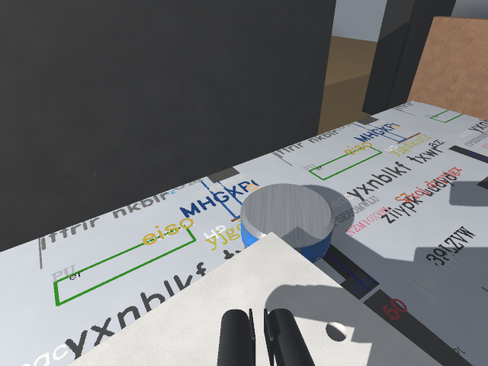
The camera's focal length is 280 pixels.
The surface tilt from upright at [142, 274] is 90 deg.
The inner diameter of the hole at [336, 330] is 1 cm.
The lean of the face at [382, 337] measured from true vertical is 90 deg.
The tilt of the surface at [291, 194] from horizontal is 0 deg.
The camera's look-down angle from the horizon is 36 deg.
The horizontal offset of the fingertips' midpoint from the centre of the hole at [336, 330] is 4 cm.
